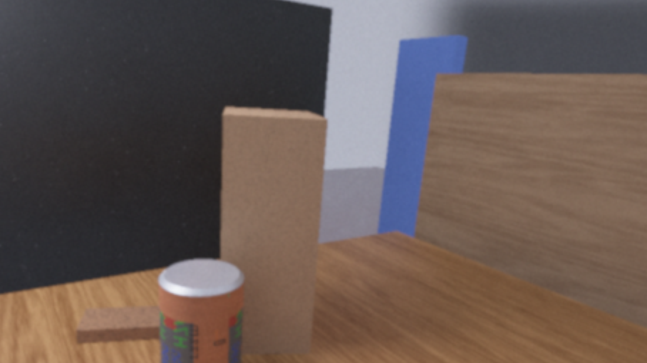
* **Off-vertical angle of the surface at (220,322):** 0°
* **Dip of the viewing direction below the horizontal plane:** 11°
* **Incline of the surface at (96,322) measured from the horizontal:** 2°
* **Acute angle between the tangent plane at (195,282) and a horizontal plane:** 1°
